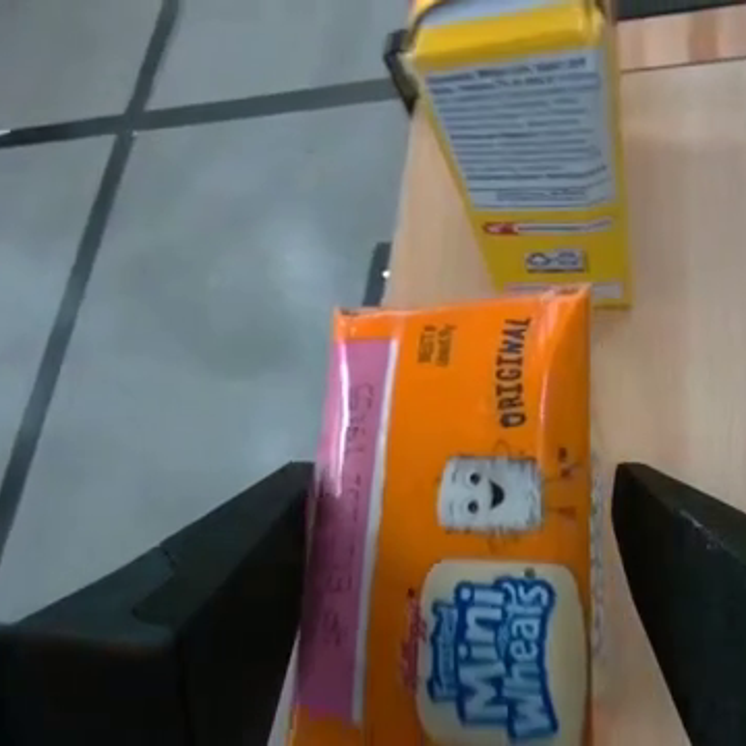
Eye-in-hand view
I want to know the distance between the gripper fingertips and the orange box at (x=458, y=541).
2.5 centimeters.
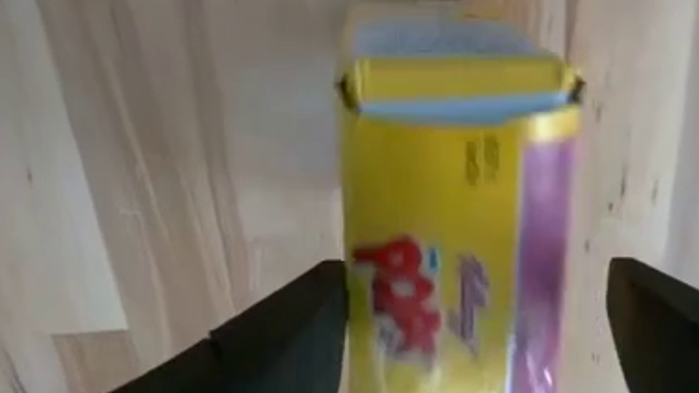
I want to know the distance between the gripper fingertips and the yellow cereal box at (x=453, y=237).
1.6 centimeters.
